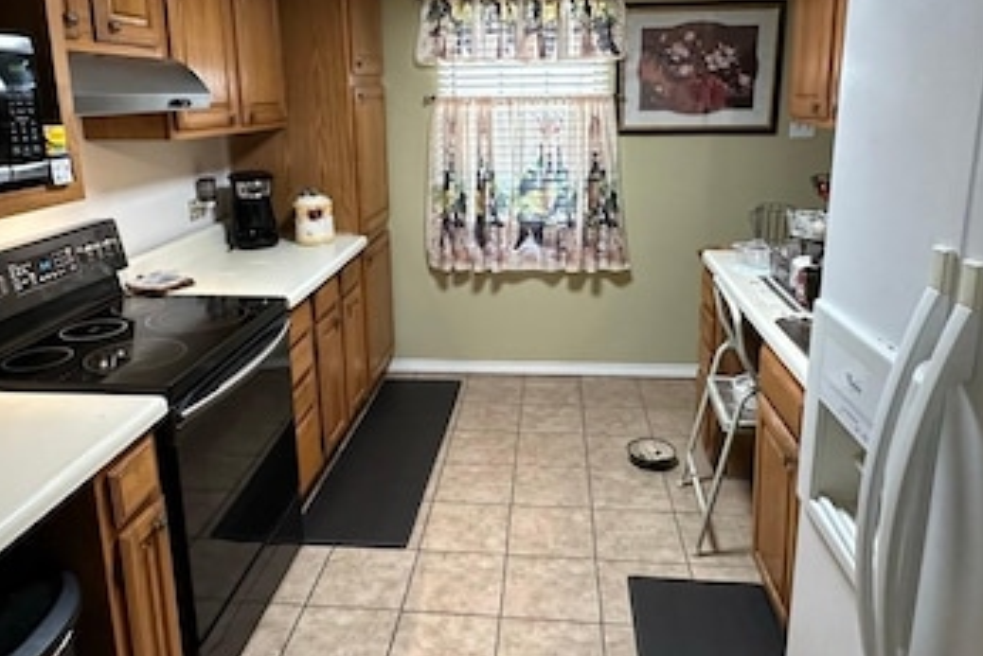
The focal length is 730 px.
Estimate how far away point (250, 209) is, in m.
3.283
